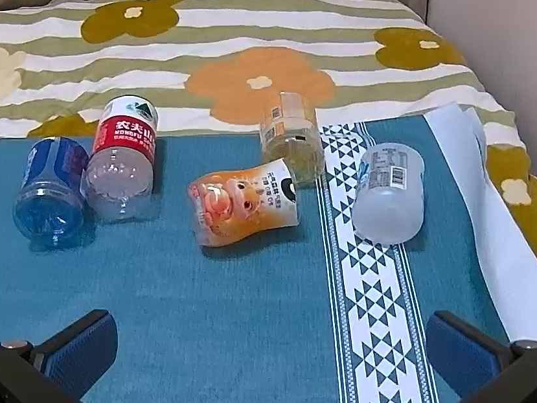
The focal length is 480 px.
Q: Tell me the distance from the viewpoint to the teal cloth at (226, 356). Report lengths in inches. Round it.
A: about 13 in
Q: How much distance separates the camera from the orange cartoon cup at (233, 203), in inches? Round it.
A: about 15 in
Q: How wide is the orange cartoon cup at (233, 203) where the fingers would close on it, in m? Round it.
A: about 0.05 m
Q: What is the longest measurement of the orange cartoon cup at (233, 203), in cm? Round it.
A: about 8 cm
